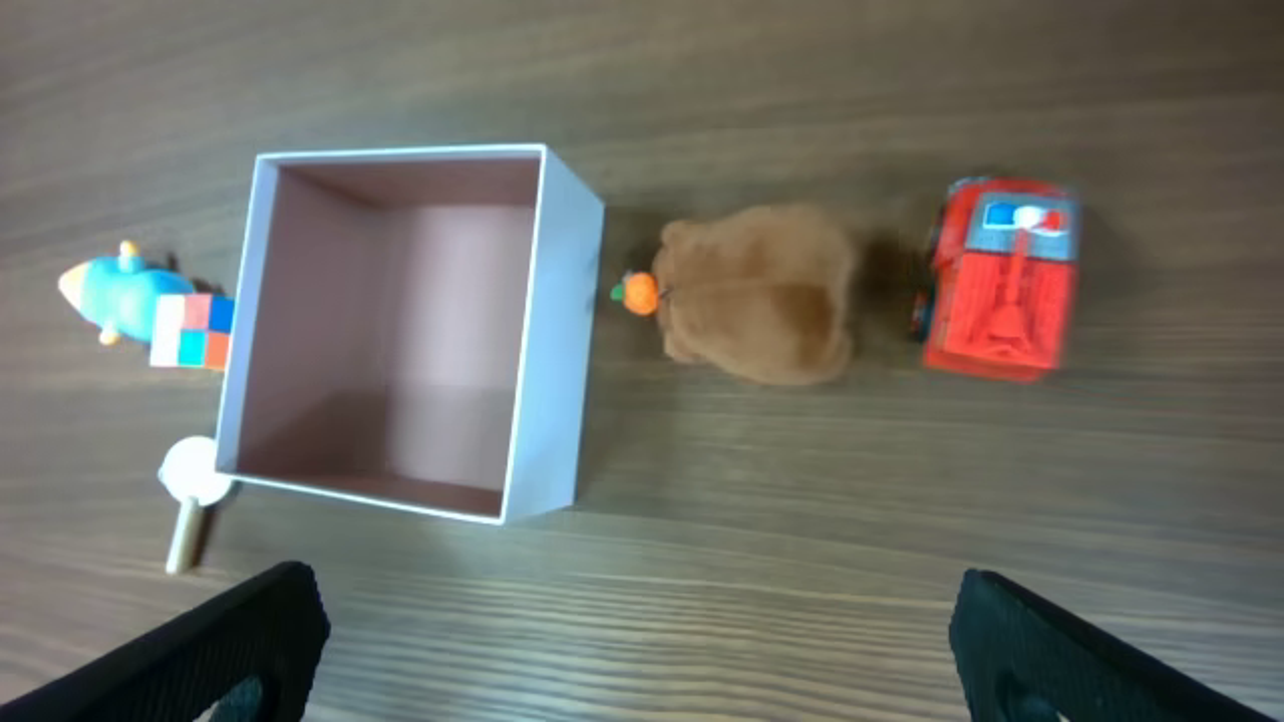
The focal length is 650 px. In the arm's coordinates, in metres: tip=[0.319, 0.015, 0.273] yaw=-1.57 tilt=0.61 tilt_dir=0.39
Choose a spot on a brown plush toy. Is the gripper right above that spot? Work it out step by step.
Brown plush toy: pixel (747, 281)
Where the gripper would land: (766, 484)
Error right in the picture ≈ -0.002 m
Error up in the picture ≈ 0.099 m
Picture right, in the arm's axes = (cos(yaw), sin(yaw)) = (cos(-1.57), sin(-1.57)) = (0.001, -1.000)
Picture up, in the arm's axes = (-sin(yaw), cos(yaw)) = (1.000, 0.001)
Move = error right × picture right + error up × picture up = -0.002 × (0.001, -1.000) + 0.099 × (1.000, 0.001) = (0.099, 0.002) m
Target = tip + move = (0.319, 0.015) + (0.099, 0.002) = (0.418, 0.017) m
Length of the move = √(0.099² + 0.002²) = 0.099 m
Lined up (within 0.02 m)? 0.099 ≥ 0.02, so no
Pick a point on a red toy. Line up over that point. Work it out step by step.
Red toy: pixel (996, 303)
Where the gripper would land: (766, 484)
Error right in the picture ≈ 0.107 m
Error up in the picture ≈ 0.085 m
Picture right, in the arm's axes = (cos(yaw), sin(yaw)) = (cos(-1.57), sin(-1.57)) = (0.001, -1.000)
Picture up, in the arm's axes = (-sin(yaw), cos(yaw)) = (1.000, 0.001)
Move = error right × picture right + error up × picture up = 0.107 × (0.001, -1.000) + 0.085 × (1.000, 0.001) = (0.085, -0.107) m
Target = tip + move = (0.319, 0.015) + (0.085, -0.107) = (0.404, -0.092) m
Length of the move = √(0.085² + (-0.107)²) = 0.137 m
Lined up to begin with (within 0.02 m)? 0.137 ≥ 0.02, so no
